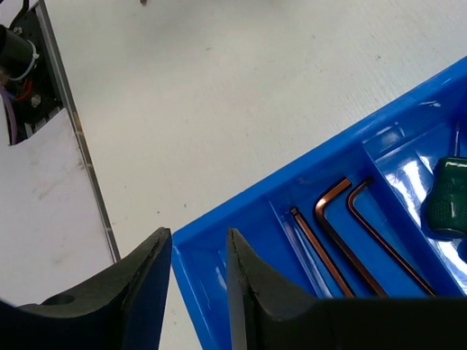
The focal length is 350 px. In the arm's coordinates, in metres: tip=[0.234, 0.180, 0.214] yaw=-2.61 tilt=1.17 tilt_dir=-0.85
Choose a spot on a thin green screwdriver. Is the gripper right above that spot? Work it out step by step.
Thin green screwdriver: at (450, 206)
Where the gripper would land: (294, 262)
Offset right in the picture ≈ 0.122 m
Offset up in the picture ≈ 0.036 m
Picture right, in the arm's axes = (cos(yaw), sin(yaw)) = (cos(-2.61), sin(-2.61)) = (-0.862, -0.507)
Picture up, in the arm's axes = (-sin(yaw), cos(yaw)) = (0.507, -0.862)
Move = offset right × picture right + offset up × picture up = 0.122 × (-0.862, -0.507) + 0.036 × (0.507, -0.862) = (-0.087, -0.093) m
Target = tip + move = (0.234, 0.180) + (-0.087, -0.093) = (0.147, 0.087) m
Distance to move = √((-0.087)² + (-0.093)²) = 0.127 m
Lined up (within 0.02 m)? 0.127 ≥ 0.02, so no
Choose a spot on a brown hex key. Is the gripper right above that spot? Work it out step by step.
Brown hex key: at (373, 233)
Where the gripper would land: (294, 262)
Offset right in the picture ≈ 0.069 m
Offset up in the picture ≈ 0.023 m
Picture right, in the arm's axes = (cos(yaw), sin(yaw)) = (cos(-2.61), sin(-2.61)) = (-0.862, -0.507)
Picture up, in the arm's axes = (-sin(yaw), cos(yaw)) = (0.507, -0.862)
Move = offset right × picture right + offset up × picture up = 0.069 × (-0.862, -0.507) + 0.023 × (0.507, -0.862) = (-0.048, -0.055) m
Target = tip + move = (0.234, 0.180) + (-0.048, -0.055) = (0.186, 0.125) m
Distance to move = √((-0.048)² + (-0.055)²) = 0.073 m
Lined up (within 0.02 m)? 0.073 ≥ 0.02, so no
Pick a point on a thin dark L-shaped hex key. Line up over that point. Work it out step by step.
Thin dark L-shaped hex key: at (343, 185)
Where the gripper would land: (294, 262)
Offset right in the picture ≈ 0.050 m
Offset up in the picture ≈ 0.065 m
Picture right, in the arm's axes = (cos(yaw), sin(yaw)) = (cos(-2.61), sin(-2.61)) = (-0.862, -0.507)
Picture up, in the arm's axes = (-sin(yaw), cos(yaw)) = (0.507, -0.862)
Move = offset right × picture right + offset up × picture up = 0.050 × (-0.862, -0.507) + 0.065 × (0.507, -0.862) = (-0.010, -0.081) m
Target = tip + move = (0.234, 0.180) + (-0.010, -0.081) = (0.224, 0.099) m
Distance to move = √((-0.010)² + (-0.081)²) = 0.082 m
Lined up already (within 0.02 m)? 0.082 ≥ 0.02, so no
